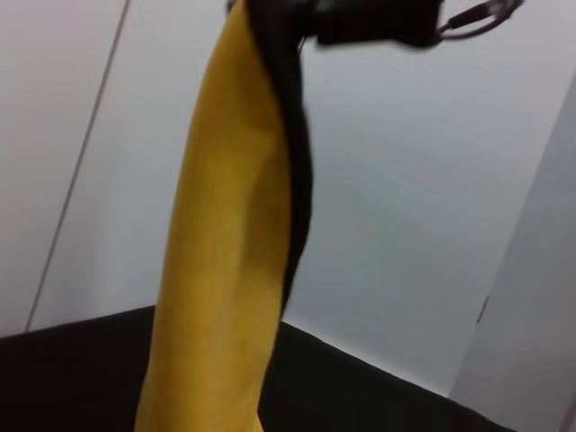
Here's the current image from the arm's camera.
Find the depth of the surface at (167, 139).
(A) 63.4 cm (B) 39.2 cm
A
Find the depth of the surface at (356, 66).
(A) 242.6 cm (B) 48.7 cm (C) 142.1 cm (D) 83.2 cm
D
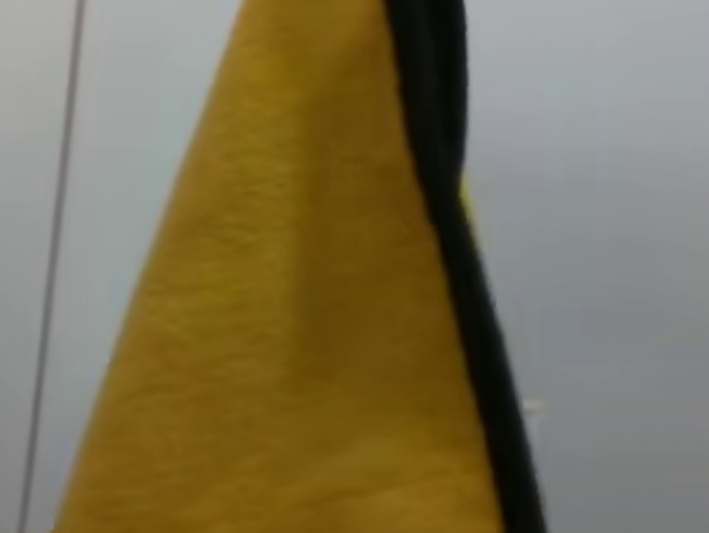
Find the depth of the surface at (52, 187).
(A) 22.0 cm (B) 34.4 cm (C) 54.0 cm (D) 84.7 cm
C
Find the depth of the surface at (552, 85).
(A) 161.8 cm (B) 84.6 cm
B
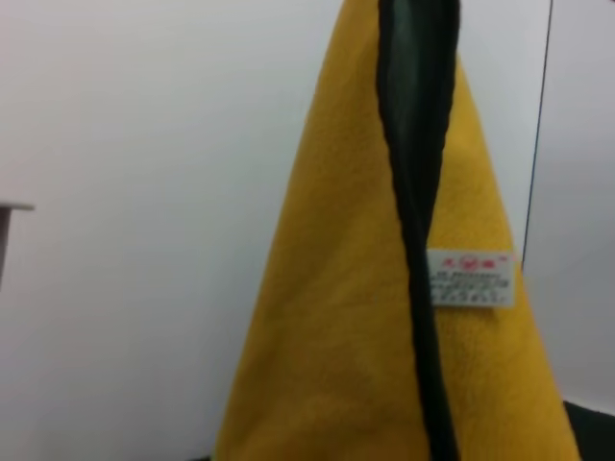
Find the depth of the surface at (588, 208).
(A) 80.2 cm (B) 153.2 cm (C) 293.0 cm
A
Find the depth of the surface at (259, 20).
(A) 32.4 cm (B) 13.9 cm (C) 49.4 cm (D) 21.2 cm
C
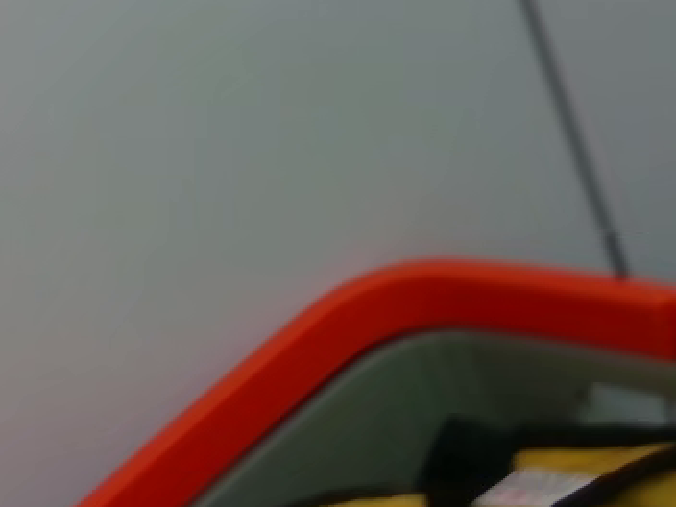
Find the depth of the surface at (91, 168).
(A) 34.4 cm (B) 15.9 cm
A
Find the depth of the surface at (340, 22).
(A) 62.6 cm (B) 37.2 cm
B
